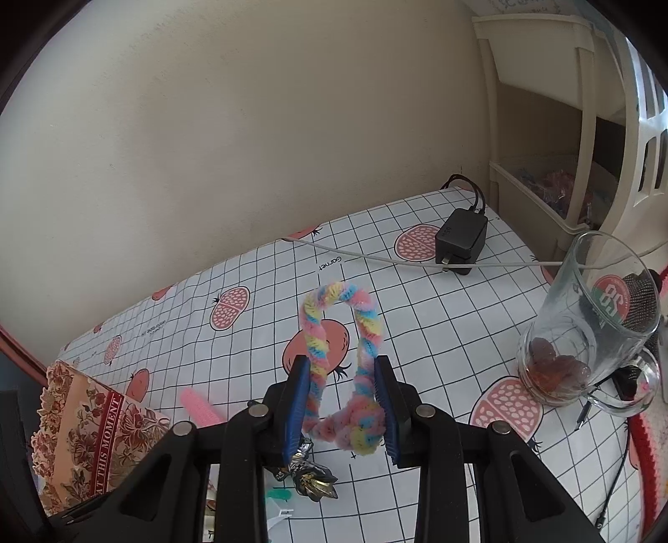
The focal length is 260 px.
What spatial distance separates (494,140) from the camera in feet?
1.049

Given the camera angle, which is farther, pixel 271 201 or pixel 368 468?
pixel 271 201

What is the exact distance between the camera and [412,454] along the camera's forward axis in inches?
2.49

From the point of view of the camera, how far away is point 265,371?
0.241 meters

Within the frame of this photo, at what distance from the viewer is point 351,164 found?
364 mm

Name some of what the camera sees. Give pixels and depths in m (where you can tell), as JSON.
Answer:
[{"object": "glass mug", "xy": [592, 329]}, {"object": "black charger", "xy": [461, 240], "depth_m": 0.227}]

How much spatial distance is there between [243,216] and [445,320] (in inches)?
13.70

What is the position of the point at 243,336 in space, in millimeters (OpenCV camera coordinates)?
(-108, 48, 278)

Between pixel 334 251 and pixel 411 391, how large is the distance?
0.244 metres

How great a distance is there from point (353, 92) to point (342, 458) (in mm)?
424

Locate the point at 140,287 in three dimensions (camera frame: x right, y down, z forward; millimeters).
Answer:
(-440, -14, 449)

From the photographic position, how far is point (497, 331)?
19.6cm

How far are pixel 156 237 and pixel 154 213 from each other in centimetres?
4.9

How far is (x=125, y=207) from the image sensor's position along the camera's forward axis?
322mm

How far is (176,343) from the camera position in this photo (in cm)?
30.2

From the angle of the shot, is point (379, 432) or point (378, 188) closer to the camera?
point (379, 432)

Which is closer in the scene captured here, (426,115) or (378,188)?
(426,115)

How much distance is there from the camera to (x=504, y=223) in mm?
272
